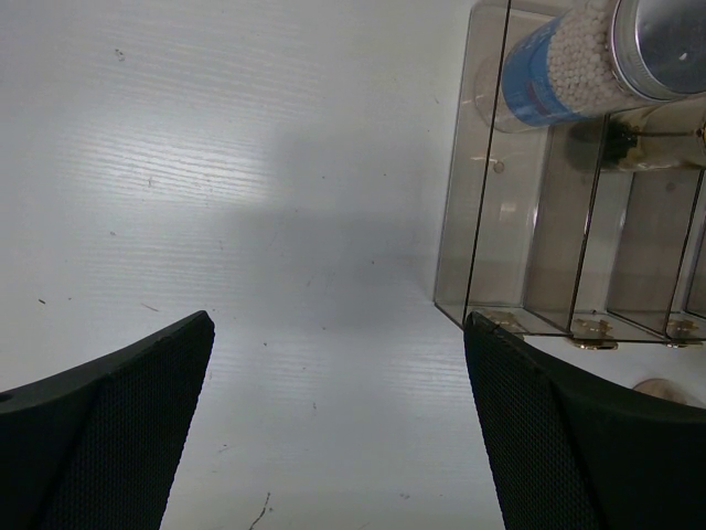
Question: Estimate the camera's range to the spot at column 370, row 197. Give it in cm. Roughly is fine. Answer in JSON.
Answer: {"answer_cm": 32}

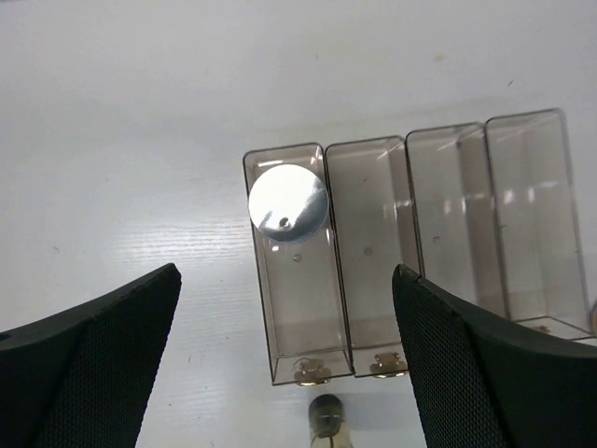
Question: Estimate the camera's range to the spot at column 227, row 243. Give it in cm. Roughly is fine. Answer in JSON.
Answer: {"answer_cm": 41}

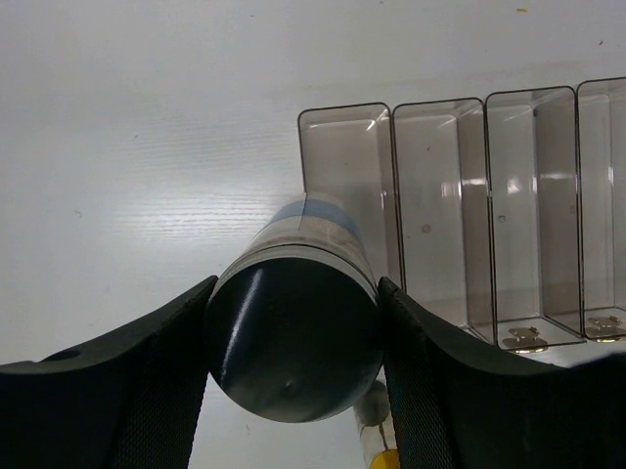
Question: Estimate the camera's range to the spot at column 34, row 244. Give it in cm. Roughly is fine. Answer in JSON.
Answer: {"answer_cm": 39}

